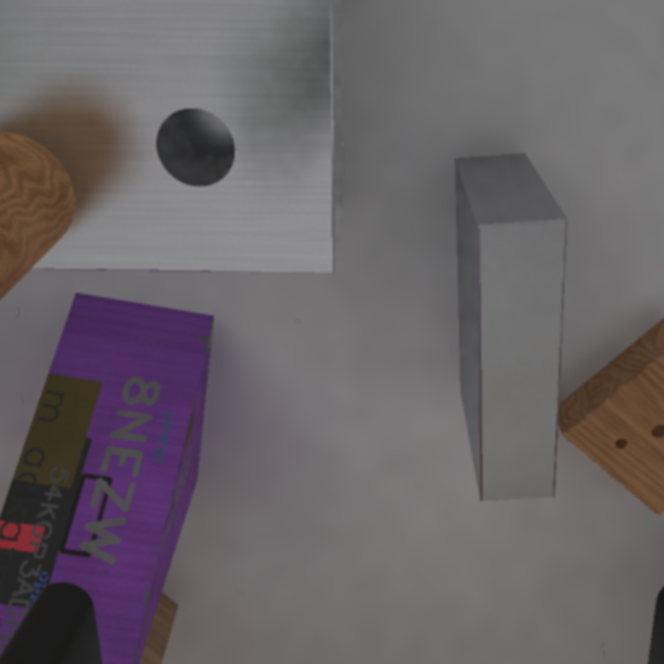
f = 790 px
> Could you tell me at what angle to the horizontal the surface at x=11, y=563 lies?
around 57°
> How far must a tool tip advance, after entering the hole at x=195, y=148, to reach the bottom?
around 32 millimeters
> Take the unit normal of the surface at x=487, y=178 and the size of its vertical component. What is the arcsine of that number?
around 0°
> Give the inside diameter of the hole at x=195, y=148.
around 22 millimeters
